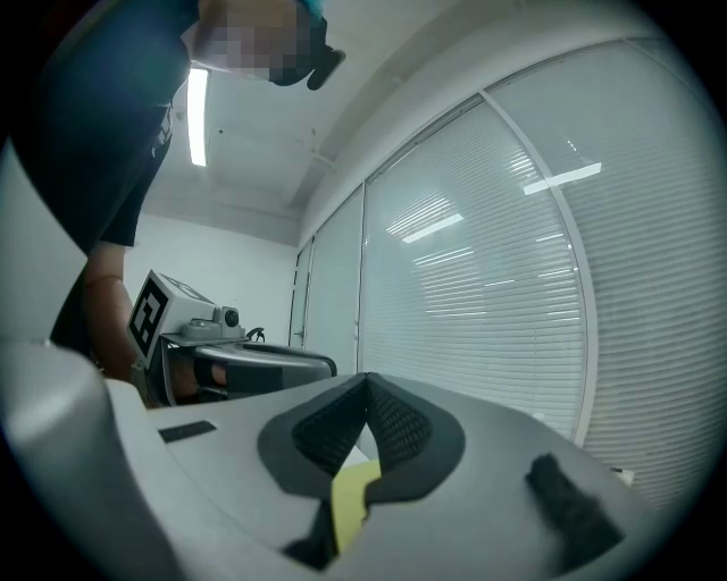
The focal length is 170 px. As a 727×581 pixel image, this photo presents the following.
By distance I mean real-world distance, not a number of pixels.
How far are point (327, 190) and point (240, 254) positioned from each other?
184.9cm

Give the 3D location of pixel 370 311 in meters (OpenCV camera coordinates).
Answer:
(0.035, 0.137, 1.061)

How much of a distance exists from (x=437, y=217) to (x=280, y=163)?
289.6 cm

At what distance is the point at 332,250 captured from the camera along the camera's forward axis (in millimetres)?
1692

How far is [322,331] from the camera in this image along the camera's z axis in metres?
1.584

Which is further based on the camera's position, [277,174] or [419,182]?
[277,174]

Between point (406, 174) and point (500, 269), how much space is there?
2.839 ft

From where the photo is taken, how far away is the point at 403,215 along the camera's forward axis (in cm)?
95.4

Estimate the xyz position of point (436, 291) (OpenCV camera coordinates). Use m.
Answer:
(0.315, 0.006, 0.722)

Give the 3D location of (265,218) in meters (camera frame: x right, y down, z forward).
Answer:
(-1.885, -1.346, 2.831)

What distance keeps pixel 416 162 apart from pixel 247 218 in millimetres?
3104

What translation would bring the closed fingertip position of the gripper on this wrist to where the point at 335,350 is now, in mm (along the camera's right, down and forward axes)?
(-231, 434, 1218)

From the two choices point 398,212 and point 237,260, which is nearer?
point 398,212

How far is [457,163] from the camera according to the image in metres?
0.691

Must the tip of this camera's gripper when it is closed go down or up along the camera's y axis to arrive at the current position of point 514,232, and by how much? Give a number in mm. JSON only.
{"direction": "up", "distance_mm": 260}

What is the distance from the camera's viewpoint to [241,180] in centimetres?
249.6

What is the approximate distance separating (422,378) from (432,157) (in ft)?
3.933

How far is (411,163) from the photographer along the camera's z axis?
0.960 metres

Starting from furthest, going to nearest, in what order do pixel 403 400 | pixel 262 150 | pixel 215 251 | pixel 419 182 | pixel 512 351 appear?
pixel 215 251 → pixel 262 150 → pixel 419 182 → pixel 512 351 → pixel 403 400

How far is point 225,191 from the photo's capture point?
8.301ft

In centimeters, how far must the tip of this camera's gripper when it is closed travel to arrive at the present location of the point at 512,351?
61.7

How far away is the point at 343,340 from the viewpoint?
1.245m

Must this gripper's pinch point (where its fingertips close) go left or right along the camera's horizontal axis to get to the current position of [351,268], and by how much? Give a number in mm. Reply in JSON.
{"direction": "left", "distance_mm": 99}

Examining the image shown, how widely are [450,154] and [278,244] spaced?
2959 millimetres

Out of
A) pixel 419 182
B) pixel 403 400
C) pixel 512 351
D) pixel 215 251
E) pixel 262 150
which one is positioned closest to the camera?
pixel 403 400

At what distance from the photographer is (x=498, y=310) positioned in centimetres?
50.9
